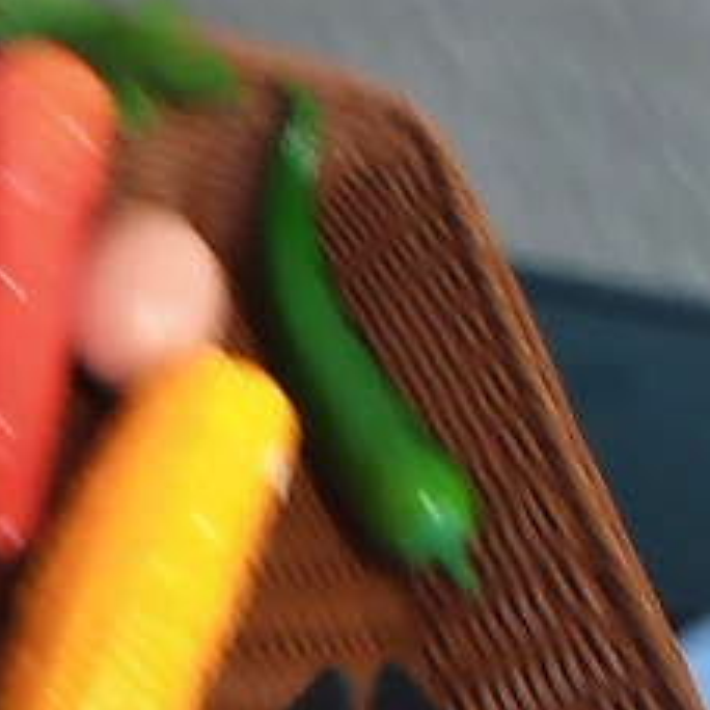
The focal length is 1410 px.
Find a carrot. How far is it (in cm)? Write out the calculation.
Pixel: (20, 319)
Opposite edges: (30, 540), (40, 42)
Size in the image = sqrt((40 - 30)^2 + (540 - 42)^2) = 498 px
Physical size ≈ 13.3 cm
Distance = focal length * physical size / size in the image = 1410 * 13.3 / 498 = 37.7 cm
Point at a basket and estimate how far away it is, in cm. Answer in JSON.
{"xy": [558, 677], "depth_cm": 36.9}
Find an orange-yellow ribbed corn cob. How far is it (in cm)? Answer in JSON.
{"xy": [138, 608], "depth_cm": 30.2}
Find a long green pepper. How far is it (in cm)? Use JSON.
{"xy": [359, 397], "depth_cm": 40.1}
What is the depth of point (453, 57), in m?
0.641
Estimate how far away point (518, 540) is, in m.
0.390
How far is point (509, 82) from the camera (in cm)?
65.2
